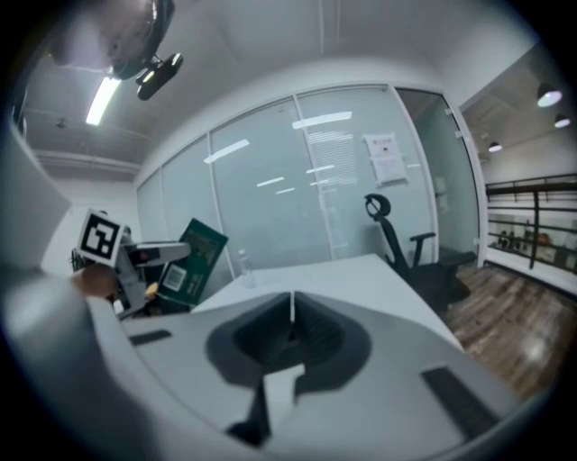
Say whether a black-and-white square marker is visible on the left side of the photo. Yes, there is a black-and-white square marker on the left side.
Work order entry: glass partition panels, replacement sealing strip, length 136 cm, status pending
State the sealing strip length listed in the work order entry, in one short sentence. The listed sealing strip length is 136 cm.
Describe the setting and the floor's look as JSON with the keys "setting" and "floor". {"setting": "indoor office space", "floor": "brown wood-look planks"}
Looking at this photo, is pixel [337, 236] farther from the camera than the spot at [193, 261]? yes
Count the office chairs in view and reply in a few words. One office chair
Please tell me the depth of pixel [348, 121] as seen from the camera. approx. 104.0 centimetres
